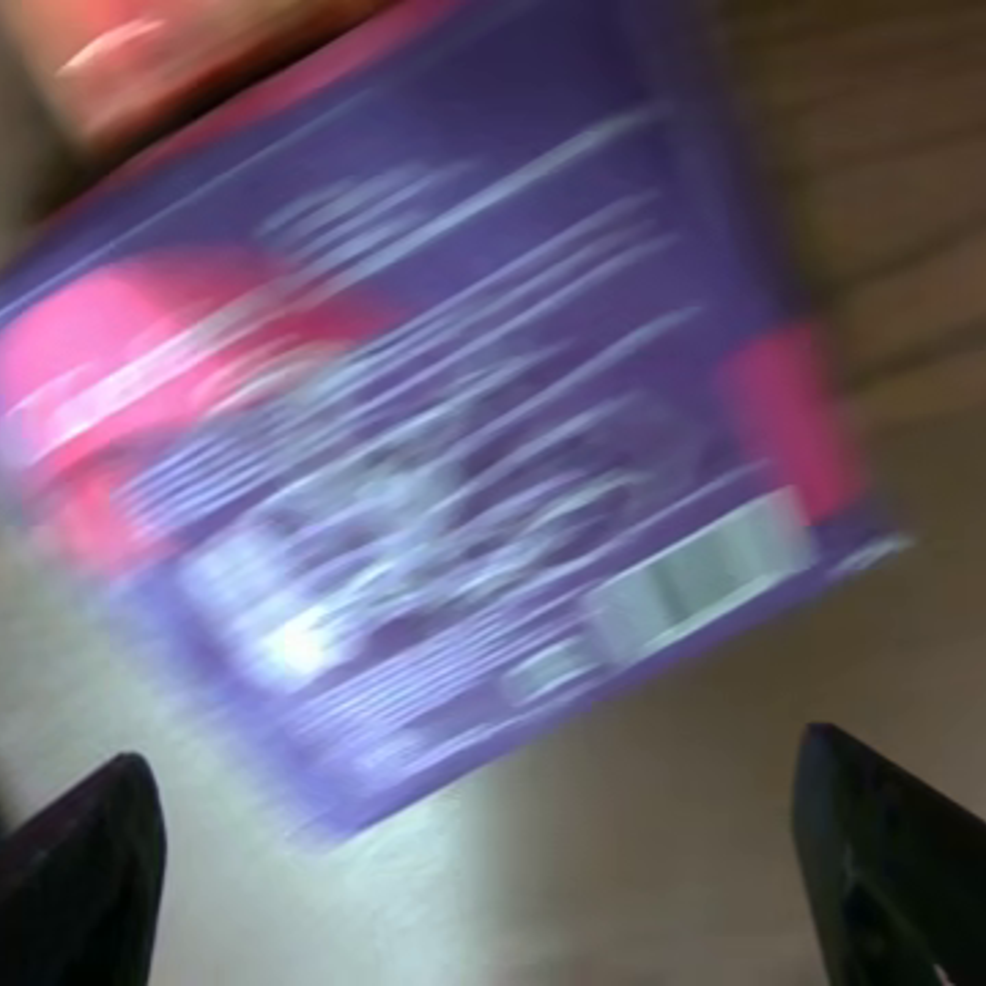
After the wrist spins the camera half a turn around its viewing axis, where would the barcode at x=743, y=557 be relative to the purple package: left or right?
left
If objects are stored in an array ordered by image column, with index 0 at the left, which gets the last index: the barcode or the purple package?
the barcode
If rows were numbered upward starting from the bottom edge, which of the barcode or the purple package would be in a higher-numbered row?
the purple package
